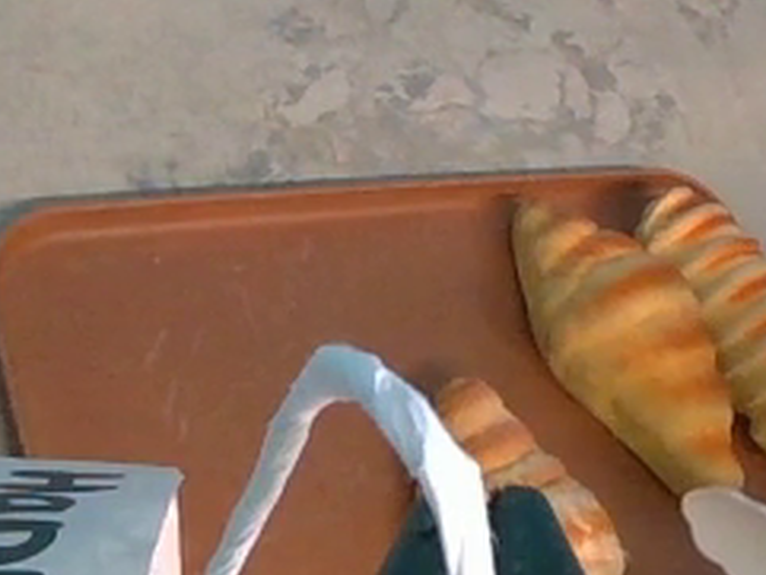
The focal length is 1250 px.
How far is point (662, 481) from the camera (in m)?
0.517
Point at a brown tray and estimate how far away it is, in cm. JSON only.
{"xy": [157, 322], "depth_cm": 45.5}
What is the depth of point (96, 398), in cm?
42.4
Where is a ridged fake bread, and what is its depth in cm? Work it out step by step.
Pixel: (615, 316)
Endpoints: (556, 374), (697, 317)
Apparent size = √((697 − 556)² + (374 − 317)²) = 152 px
True size ≈ 6.5 cm
Distance = focal length × true size ÷ apparent size = 1250 × 6.5 ÷ 152 = 53.5 cm
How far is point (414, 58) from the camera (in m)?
0.633
